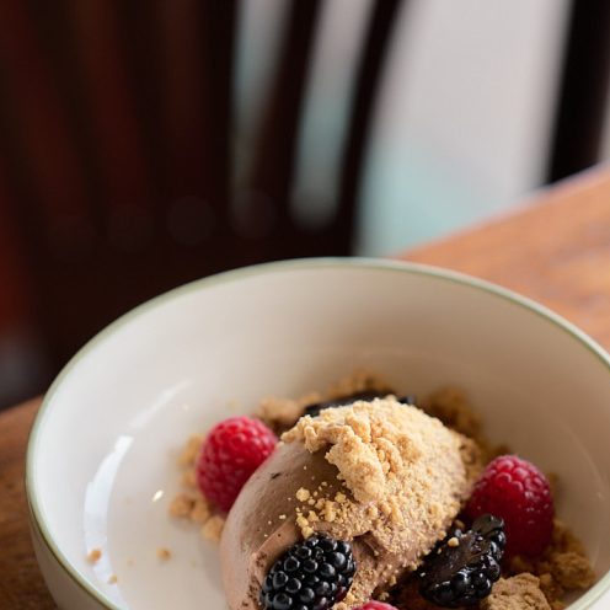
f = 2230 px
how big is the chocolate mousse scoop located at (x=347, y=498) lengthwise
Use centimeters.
7.0 cm.
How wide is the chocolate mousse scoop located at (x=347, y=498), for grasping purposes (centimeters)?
Just about 4.8 cm.
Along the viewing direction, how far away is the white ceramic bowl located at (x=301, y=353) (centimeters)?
That's 64.4 cm.
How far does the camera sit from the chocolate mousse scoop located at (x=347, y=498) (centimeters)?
56.3 cm or so.
